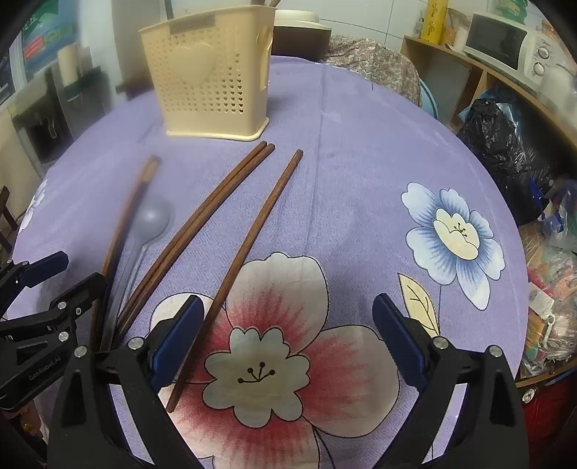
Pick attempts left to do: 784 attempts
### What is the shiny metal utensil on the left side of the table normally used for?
Scooping and eating food

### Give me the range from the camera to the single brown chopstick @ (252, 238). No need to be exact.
163 millimeters

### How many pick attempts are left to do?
There are 784 attempts left to do.

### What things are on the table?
Brown sticks like chopsticks, a spoon, a yellow basket

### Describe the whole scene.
A table with a purple flowered covering holds several long brown sticks, a metal spoon and a pale yellow basket with holes. Black gripper parts reach in from the bottom and left edges. Behind the table are a patterned cloth, a shelf with a white appliance, and some plastic bags.

